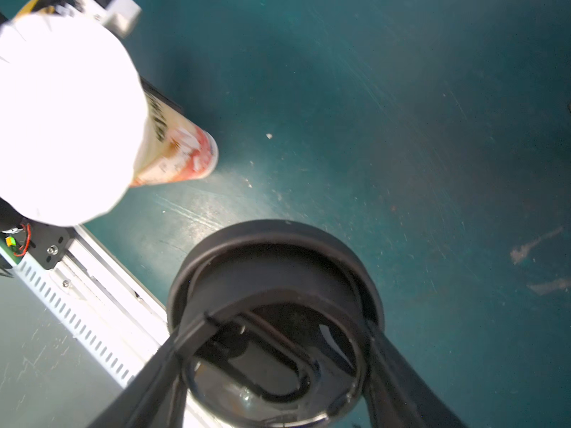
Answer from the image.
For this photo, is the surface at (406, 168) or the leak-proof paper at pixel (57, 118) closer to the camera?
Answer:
Going with the leak-proof paper at pixel (57, 118).
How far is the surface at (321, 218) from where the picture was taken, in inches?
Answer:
Roughly 11.8 inches.
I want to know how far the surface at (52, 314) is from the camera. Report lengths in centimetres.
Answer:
The depth is 34.2 centimetres.
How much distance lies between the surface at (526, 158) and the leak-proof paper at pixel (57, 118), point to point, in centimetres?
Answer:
Around 41.2 centimetres.
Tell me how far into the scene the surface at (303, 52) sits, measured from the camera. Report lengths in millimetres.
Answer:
Depth: 286 millimetres.
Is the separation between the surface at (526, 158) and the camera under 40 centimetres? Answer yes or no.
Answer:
Yes
